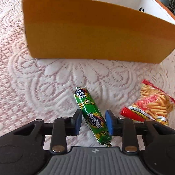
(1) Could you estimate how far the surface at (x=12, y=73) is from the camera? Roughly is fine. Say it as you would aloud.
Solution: eighteen centimetres
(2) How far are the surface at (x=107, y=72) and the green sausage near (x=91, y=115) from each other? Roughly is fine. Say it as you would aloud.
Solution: ten centimetres
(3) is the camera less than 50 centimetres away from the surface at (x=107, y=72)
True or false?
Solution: true
